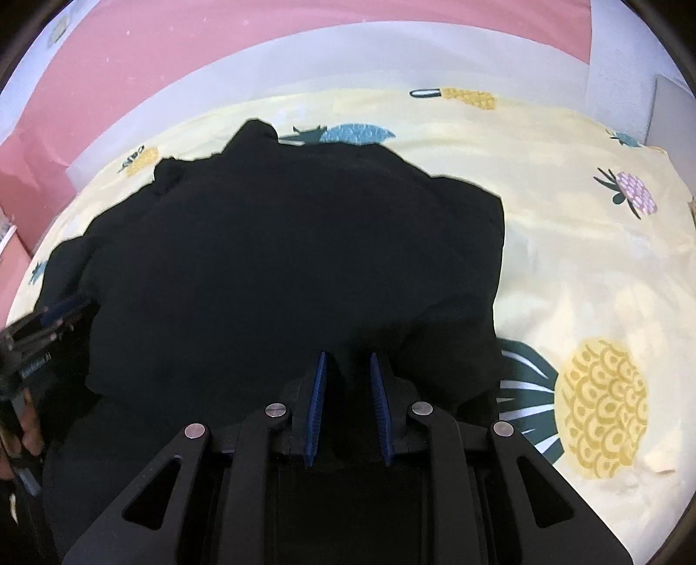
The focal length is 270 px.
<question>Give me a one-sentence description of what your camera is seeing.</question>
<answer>A black piece of clothing or fabric lies folded on a pale yellow sheet printed with pineapples, with gripper fingers in front of it and part of another gripper and a hand at the left edge.</answer>
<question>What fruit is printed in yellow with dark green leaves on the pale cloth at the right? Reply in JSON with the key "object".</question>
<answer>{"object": "pineapple"}</answer>
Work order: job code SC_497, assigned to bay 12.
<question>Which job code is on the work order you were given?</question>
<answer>SC_497</answer>
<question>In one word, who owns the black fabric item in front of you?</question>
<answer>Unknown</answer>
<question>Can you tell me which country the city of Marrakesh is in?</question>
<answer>Morocco</answer>
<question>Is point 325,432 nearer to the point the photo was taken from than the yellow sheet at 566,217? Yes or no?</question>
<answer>yes</answer>
